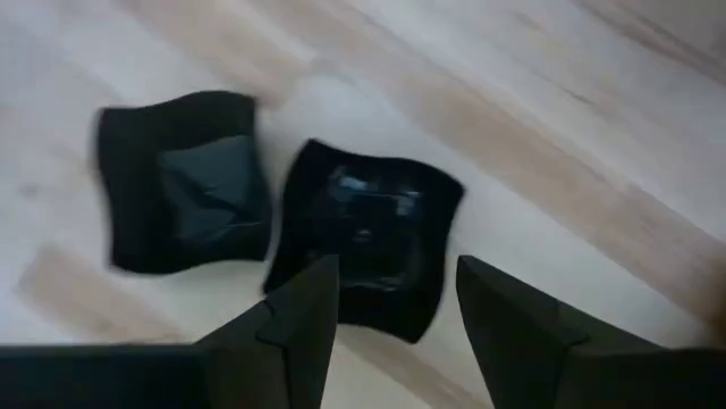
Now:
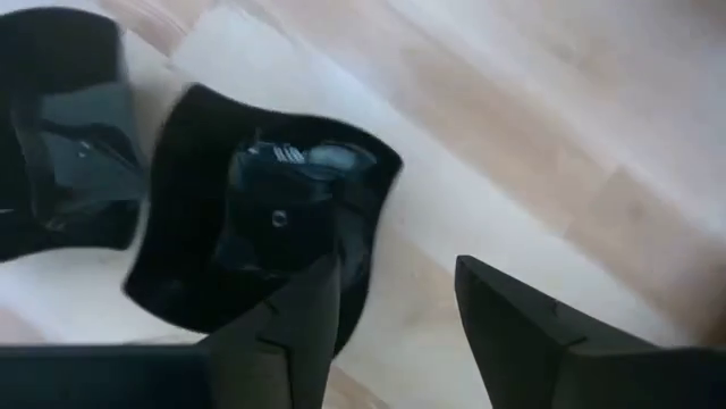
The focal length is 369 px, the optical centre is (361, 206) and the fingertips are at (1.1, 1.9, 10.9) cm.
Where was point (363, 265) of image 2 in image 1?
[435, 272]
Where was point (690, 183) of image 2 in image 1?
[691, 198]
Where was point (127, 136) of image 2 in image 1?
[255, 177]
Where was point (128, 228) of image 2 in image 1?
[264, 244]
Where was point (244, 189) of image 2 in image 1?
[331, 211]
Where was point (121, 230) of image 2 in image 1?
[256, 246]
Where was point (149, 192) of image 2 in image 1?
[280, 216]
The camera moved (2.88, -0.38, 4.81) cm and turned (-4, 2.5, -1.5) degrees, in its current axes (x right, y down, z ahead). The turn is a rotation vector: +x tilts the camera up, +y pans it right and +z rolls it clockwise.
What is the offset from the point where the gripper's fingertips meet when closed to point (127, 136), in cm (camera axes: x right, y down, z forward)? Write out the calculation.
In image 1: (255, 177)
Lens distortion: small
With the camera's turn undone = (255, 177) rotated by (4, -2.5, 1.5) degrees = (238, 147)
Shift in x = 238 − 127 = 111 px
Pixels from centre = 238 − 361 = -123 px
Depth = (focal length × move right − pixels from centre × move ahead) ÷ shift = (369 × 2.88 − (-123) × 4.81) ÷ 111 = (1062.72 − (-591.63)) ÷ 111 = 1654.35 ÷ 111 = 14.9 cm
Right of the camera ≈ -9.6 cm
Down from the camera ≈ -2.8 cm
From the fingertips = (right, down, depth) − fingertips = (-9.6, -2.8, 14.9) − (1.1, 1.9, 10.9) = (-10.7, -4.7, 4.0) cm
Between the fingers? no
